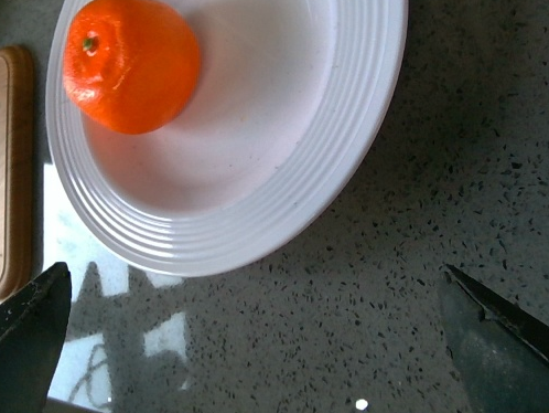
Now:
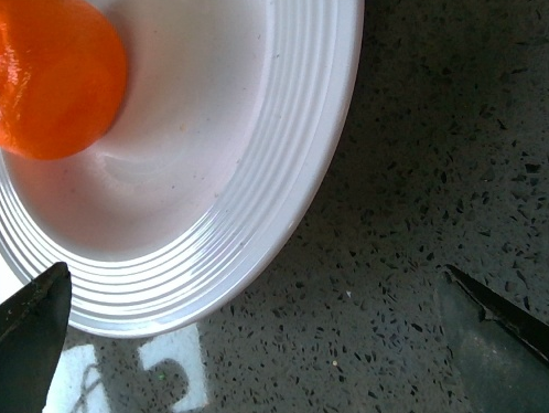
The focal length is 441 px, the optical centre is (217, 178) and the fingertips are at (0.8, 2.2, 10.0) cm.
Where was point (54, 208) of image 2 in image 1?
[124, 174]
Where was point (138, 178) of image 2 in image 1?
[199, 156]
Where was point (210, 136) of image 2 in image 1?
[266, 127]
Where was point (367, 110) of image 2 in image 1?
[396, 116]
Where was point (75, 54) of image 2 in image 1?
[169, 50]
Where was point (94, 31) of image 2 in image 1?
[183, 34]
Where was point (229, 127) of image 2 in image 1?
[284, 121]
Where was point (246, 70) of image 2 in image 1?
[303, 77]
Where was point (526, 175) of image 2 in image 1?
[511, 170]
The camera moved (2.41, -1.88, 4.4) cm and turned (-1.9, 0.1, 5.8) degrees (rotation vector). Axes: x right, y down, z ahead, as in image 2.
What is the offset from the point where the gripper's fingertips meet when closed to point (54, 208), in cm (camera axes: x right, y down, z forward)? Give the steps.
In image 1: (124, 174)
Lens distortion: small
Corrected for the turn = (124, 174) rotated by (1.9, -0.1, -5.8) degrees = (122, 169)
Shift in x = 122 - 54 = 68 px
Pixels from centre = 122 - 217 = -95 px
Depth = (focal length * move right - pixels from centre * move ahead) / shift = (441 * 2.41 - (-95) * 4.4) / 68 = (1062.81 - (-418)) / 68 = 1480.81 / 68 = 21.8 cm
Right of the camera = (x - centre x) * depth / focal length = (54 - 217) * 21.8 / 441 = -8.1 cm
Down from the camera = (y - centre y) * depth / focal length = (208 - 178) * 21.8 / 441 = 1.5 cm
From the fingertips = (right, down, depth) - fingertips = (-8.1, 1.5, 21.8) - (0.8, 2.2, 10.0) = (-8.9, -0.7, 11.8) cm
Is that point where the fingertips would close? no
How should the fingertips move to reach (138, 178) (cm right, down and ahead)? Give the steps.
In image 1: (199, 156)
Lens distortion: small
Corrected for the turn = (199, 156) rotated by (1.9, -0.1, -5.8) degrees = (195, 143)
Shift in x = 195 - 138 = 57 px
Pixels from centre = 195 - 217 = -22 px
Depth = (focal length * move right - pixels from centre * move ahead) / shift = (441 * 2.41 - (-22) * 4.4) / 57 = (1062.81 - (-96.8)) / 57 = 1159.61 / 57 = 20.3 cm
Right of the camera = (x - centre x) * depth / focal length = (138 - 217) * 20.3 / 441 = -3.6 cm
Down from the camera = (y - centre y) * depth / focal length = (178 - 178) * 20.3 / 441 = 0.0 cm
From the fingertips = (right, down, depth) - fingertips = (-3.6, 0.0, 20.3) - (0.8, 2.2, 10.0) = (-4.4, -2.2, 10.3) cm
Is that point where the fingertips would close? no
